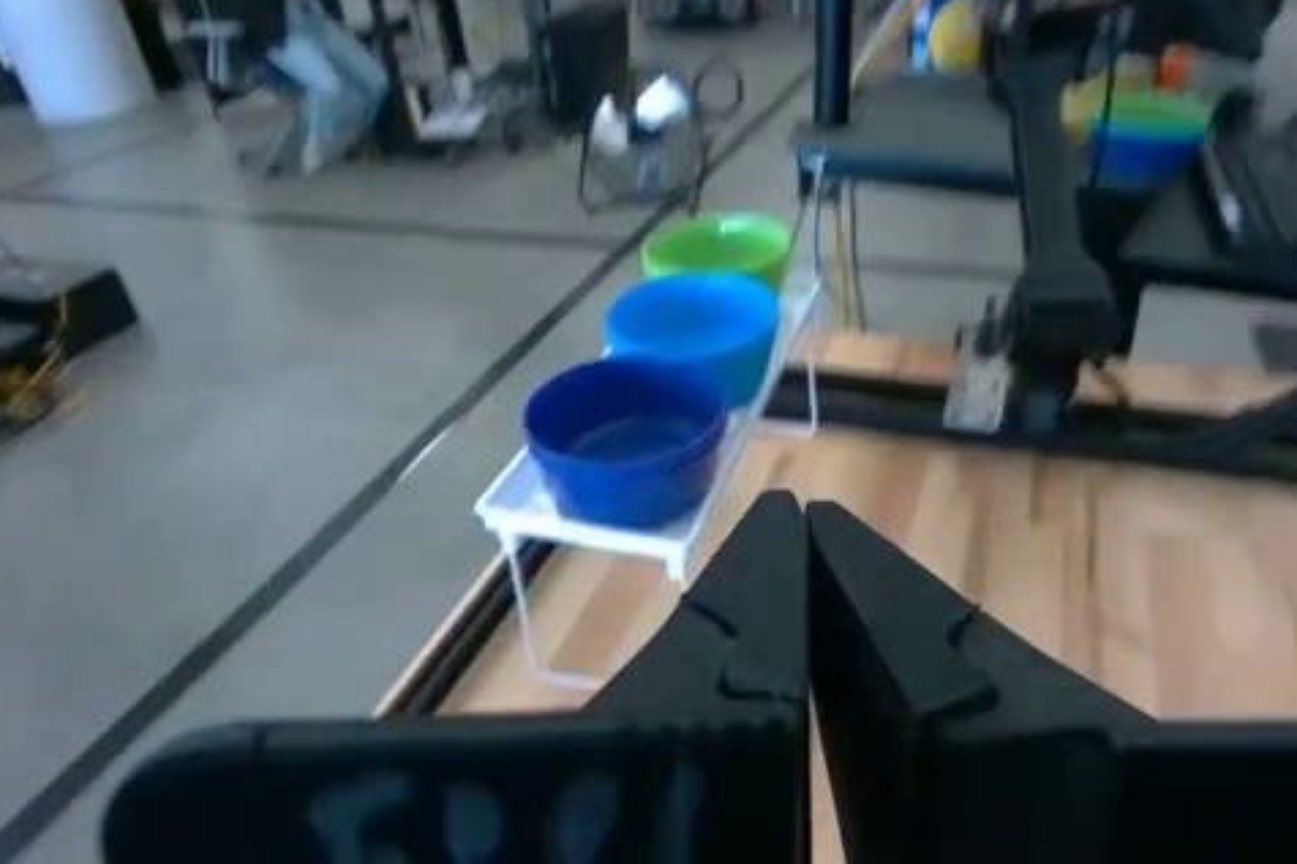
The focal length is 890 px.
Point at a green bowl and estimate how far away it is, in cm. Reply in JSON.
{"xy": [739, 241], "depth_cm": 75.6}
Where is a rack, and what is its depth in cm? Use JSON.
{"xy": [521, 519], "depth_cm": 51.1}
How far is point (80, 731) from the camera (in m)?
1.63
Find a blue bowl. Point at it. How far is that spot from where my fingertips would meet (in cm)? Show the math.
Where the fingertips would meet: at (814, 536), depth ~ 11.0 cm
Blue bowl: at (625, 418), depth ~ 57.3 cm
Ahead = object depth - fingertip depth = 57.3 - 11.0 = 46.3 cm
Right of the fingertips ~ -7.9 cm
Down from the fingertips ~ 0.5 cm
Straight-line distance = sqrt(ahead**2 + right**2 + down**2) = sqrt(46.3**2 + (-7.9)**2 + 0.5**2) = 47.0 cm
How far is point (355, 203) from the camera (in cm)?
406.5
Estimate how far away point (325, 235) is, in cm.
374.9
